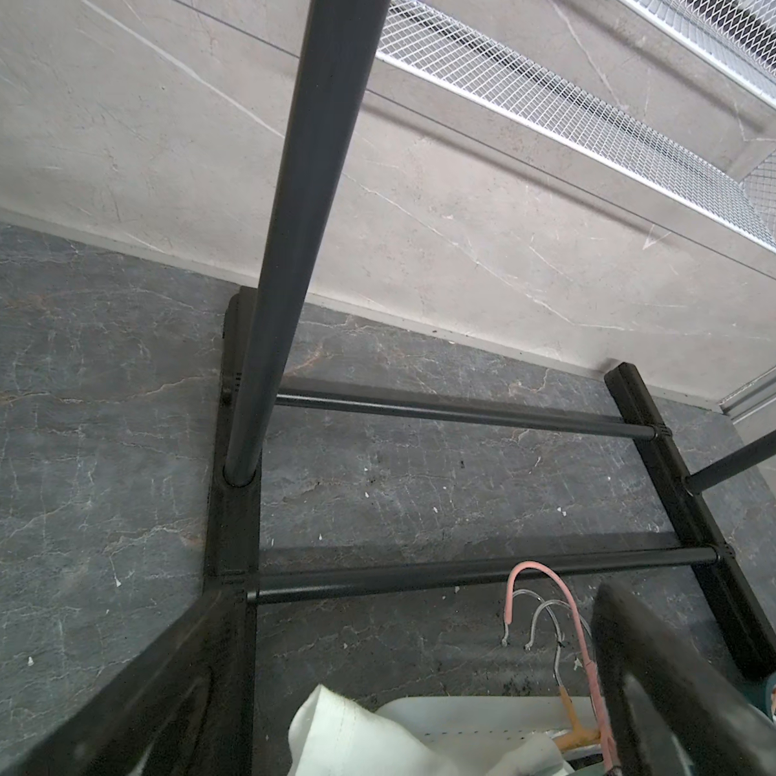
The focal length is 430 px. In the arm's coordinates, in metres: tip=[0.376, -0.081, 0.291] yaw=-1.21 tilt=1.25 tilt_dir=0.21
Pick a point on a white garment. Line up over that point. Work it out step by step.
White garment: pixel (345, 742)
Spot straight below the gripper: (246, 739)
Gap right in the picture ≈ 0.032 m
Gap up in the picture ≈ -0.009 m
Picture right, in the arm's axes = (cos(yaw), sin(yaw)) = (cos(-1.21), sin(-1.21)) = (0.353, -0.936)
Picture up, in the arm's axes = (-sin(yaw), cos(yaw)) = (0.936, 0.353)
Move = gap right × picture right + gap up × picture up = 0.032 × (0.353, -0.936) + (-0.009) × (0.936, 0.353) = (0.003, -0.033) m
New position = tip + move = (0.376, -0.081) + (0.003, -0.033) = (0.379, -0.114) m
Length of the move = √(0.003² + (-0.033)²) = 0.033 m
Lined up before moving (within 0.02 m)? 0.033 ≥ 0.02, so no
